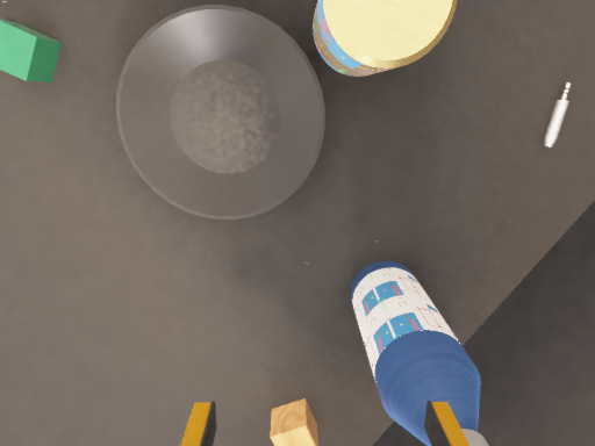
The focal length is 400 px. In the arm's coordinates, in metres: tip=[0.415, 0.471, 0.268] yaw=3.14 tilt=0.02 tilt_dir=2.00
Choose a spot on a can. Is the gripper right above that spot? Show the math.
Can: pixel (378, 33)
Going straight down, the gripper lands at: (302, 220)
Gap right in the picture ≈ 0.038 m
Gap up in the picture ≈ 0.142 m
Picture right, in the arm's axes = (cos(yaw), sin(yaw)) = (cos(3.14), sin(3.14)) = (-1.000, 0.002)
Picture up, in the arm's axes = (-sin(yaw), cos(yaw)) = (-0.002, -1.000)
Move = gap right * picture right + gap up * picture up = 0.038 * (-1.000, 0.002) + 0.142 * (-0.002, -1.000) = (-0.038, -0.142) m
New position = tip + move = (0.415, 0.471) + (-0.038, -0.142) = (0.377, 0.329) m
Distance to move = sqrt((-0.038)^2 + (-0.142)^2) = 0.147 m
Lined up (within 0.02 m)? 0.147 >= 0.02, so no
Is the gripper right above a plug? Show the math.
Plug: pixel (557, 117)
Going straight down, the gripper lands at: (302, 220)
Gap right in the picture ≈ 0.213 m
Gap up in the picture ≈ 0.092 m
Picture right, in the arm's axes = (cos(yaw), sin(yaw)) = (cos(3.14), sin(3.14)) = (-1.000, 0.002)
Picture up, in the arm's axes = (-sin(yaw), cos(yaw)) = (-0.002, -1.000)
Move = gap right * picture right + gap up * picture up = 0.213 * (-1.000, 0.002) + 0.092 * (-0.002, -1.000) = (-0.213, -0.092) m
New position = tip + move = (0.415, 0.471) + (-0.213, -0.092) = (0.202, 0.379) m
Distance to move = sqrt((-0.213)^2 + (-0.092)^2) = 0.232 m
Lined up (within 0.02 m)? 0.232 >= 0.02, so no
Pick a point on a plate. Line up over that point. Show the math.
Plate: pixel (220, 112)
Going straight down, the gripper lands at: (302, 220)
Gap right in the picture ≈ -0.069 m
Gap up in the picture ≈ 0.096 m
Picture right, in the arm's axes = (cos(yaw), sin(yaw)) = (cos(3.14), sin(3.14)) = (-1.000, 0.002)
Picture up, in the arm's axes = (-sin(yaw), cos(yaw)) = (-0.002, -1.000)
Move = gap right * picture right + gap up * picture up = -0.069 * (-1.000, 0.002) + 0.096 * (-0.002, -1.000) = (0.069, -0.096) m
New position = tip + move = (0.415, 0.471) + (0.069, -0.096) = (0.484, 0.375) m
Distance to move = sqrt(0.069^2 + (-0.096)^2) = 0.118 m
Lined up already (within 0.02 m)? 0.118 >= 0.02, so no
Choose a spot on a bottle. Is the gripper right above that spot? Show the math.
Bottle: pixel (414, 351)
Going straight down, the gripper lands at: (302, 220)
Gap right in the picture ≈ 0.067 m
Gap up in the picture ≈ -0.044 m
Picture right, in the arm's axes = (cos(yaw), sin(yaw)) = (cos(3.14), sin(3.14)) = (-1.000, 0.002)
Picture up, in the arm's axes = (-sin(yaw), cos(yaw)) = (-0.002, -1.000)
Move = gap right * picture right + gap up * picture up = 0.067 * (-1.000, 0.002) + (-0.044) * (-0.002, -1.000) = (-0.067, 0.044) m
New position = tip + move = (0.415, 0.471) + (-0.067, 0.044) = (0.348, 0.515) m
Distance to move = sqrt((-0.067)^2 + 0.044^2) = 0.080 m
Lined up (within 0.02 m)? 0.080 >= 0.02, so no
